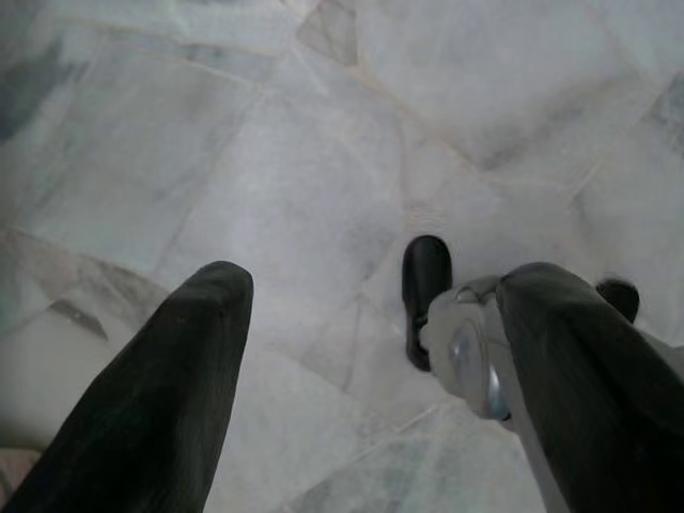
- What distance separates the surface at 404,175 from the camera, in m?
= 0.626
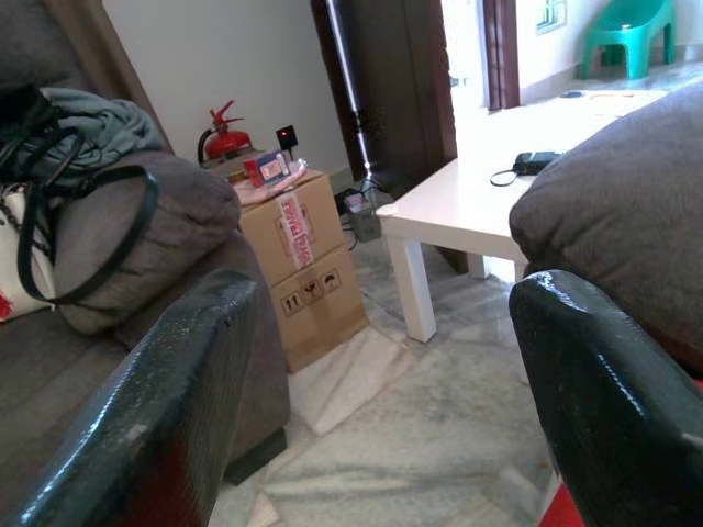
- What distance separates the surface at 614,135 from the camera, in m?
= 0.408
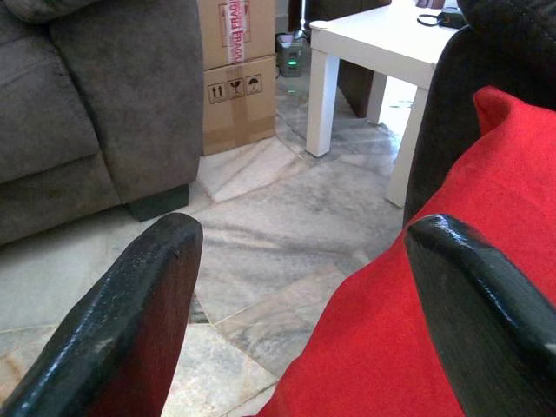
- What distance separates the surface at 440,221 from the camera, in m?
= 0.094
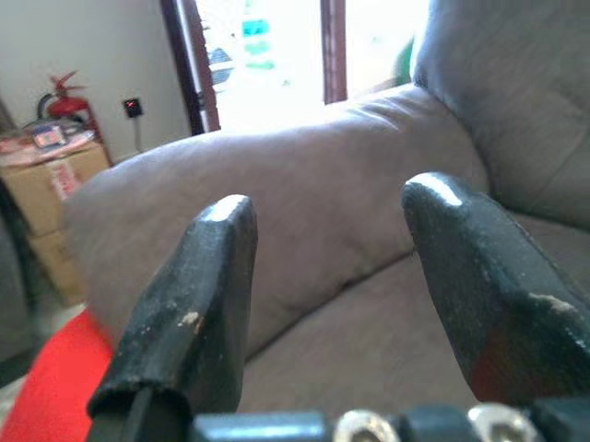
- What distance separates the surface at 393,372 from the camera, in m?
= 0.326
